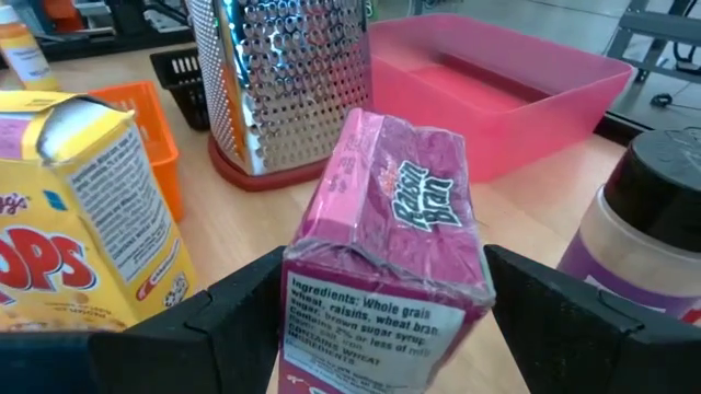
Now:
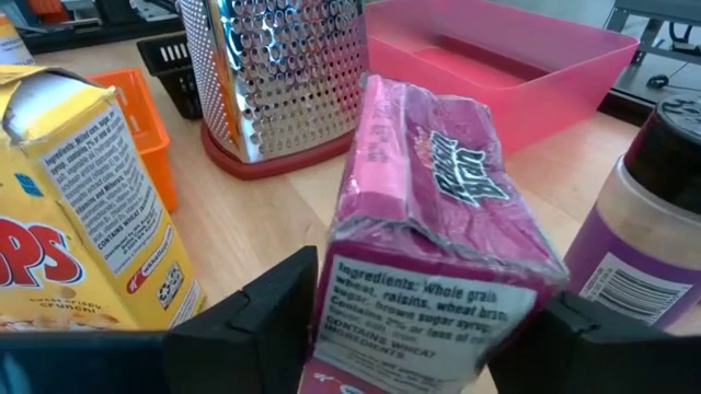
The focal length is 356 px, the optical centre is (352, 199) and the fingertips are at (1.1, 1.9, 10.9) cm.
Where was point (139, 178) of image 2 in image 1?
[152, 194]
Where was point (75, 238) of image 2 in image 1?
[92, 248]
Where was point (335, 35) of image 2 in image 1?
[340, 57]
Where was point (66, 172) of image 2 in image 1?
[88, 189]
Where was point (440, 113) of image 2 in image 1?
[416, 143]
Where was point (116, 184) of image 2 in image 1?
[131, 199]
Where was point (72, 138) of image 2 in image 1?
[95, 159]
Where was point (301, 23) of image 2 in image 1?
[308, 45]
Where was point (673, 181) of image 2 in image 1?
[645, 213]
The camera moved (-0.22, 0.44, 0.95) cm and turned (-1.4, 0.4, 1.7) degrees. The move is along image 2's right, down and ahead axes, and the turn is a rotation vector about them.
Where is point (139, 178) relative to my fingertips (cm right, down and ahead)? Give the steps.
In image 1: (152, 194)
Lens distortion: small
Without the rotation = (152, 194) rotated by (1.4, -0.4, -1.7) degrees = (148, 191)
Shift in y = 191 - 178 = 13 px
Pixels from centre = 191 - 199 = -8 px
Depth = (focal length * move down - pixels from centre * move ahead) / shift = (356 * 0.44 - (-8) * 0.95) / 13 = (156.64 - (-7.6)) / 13 = 164.24 / 13 = 12.6 cm
Right of the camera = (x - centre x) * depth / focal length = (139 - 352) * 12.6 / 356 = -7.5 cm
Down from the camera = (y - centre y) * depth / focal length = (178 - 199) * 12.6 / 356 = -0.7 cm
From the fingertips = (right, down, depth) - fingertips = (-7.5, -0.7, 12.6) - (1.1, 1.9, 10.9) = (-8.6, -2.6, 1.7) cm
Between the fingers? no
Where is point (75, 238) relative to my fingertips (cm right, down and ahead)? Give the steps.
In image 1: (92, 248)
Lens distortion: small
Without the rotation = (92, 248) rotated by (1.4, -0.4, -1.7) degrees = (90, 247)
Shift in x = 90 - 75 = 15 px
Pixels from centre = 90 - 352 = -262 px
Depth = (focal length * move right - pixels from centre * move ahead) / shift = (356 * (-0.22) - (-262) * 0.95) / 15 = (-78.32 - (-248.9)) / 15 = 170.58 / 15 = 11.4 cm
Right of the camera = (x - centre x) * depth / focal length = (75 - 352) * 11.4 / 356 = -8.9 cm
Down from the camera = (y - centre y) * depth / focal length = (238 - 199) * 11.4 / 356 = 1.2 cm
From the fingertips = (right, down, depth) - fingertips = (-8.9, 1.2, 11.4) - (1.1, 1.9, 10.9) = (-10.0, -0.7, 0.5) cm
Between the fingers? no
